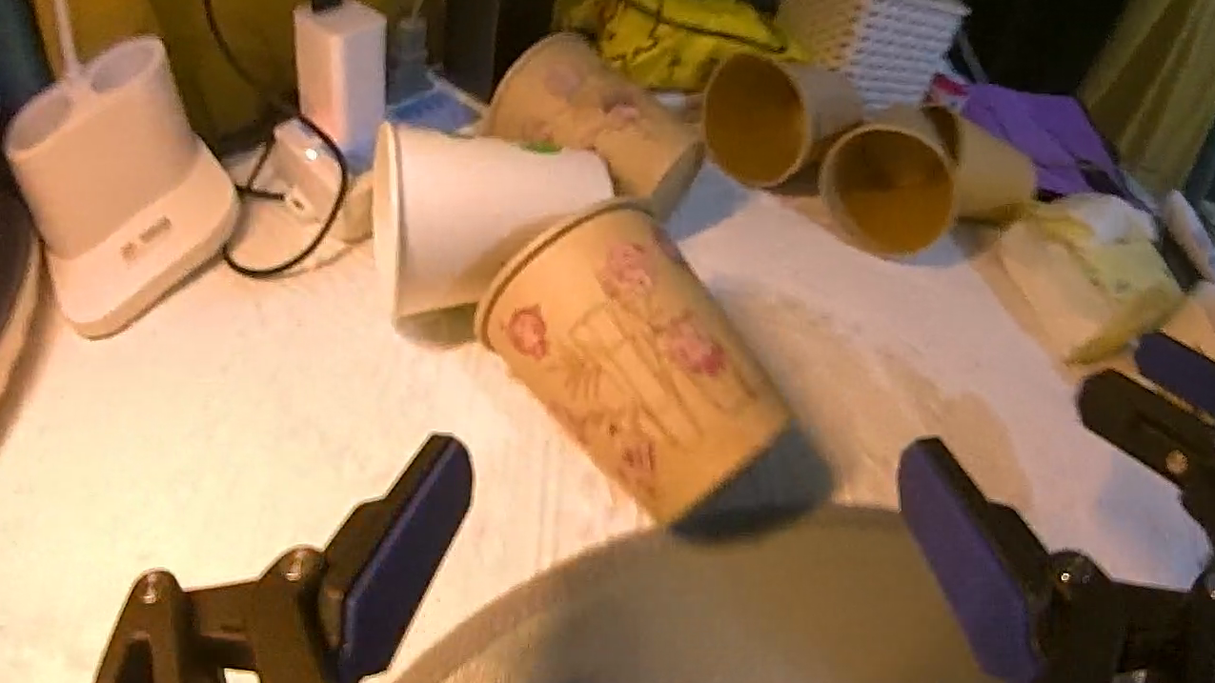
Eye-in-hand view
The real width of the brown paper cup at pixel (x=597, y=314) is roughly 0.057 m.
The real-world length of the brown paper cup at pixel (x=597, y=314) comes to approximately 0.085 m.
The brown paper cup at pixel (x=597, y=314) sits 0.159 m from the camera.
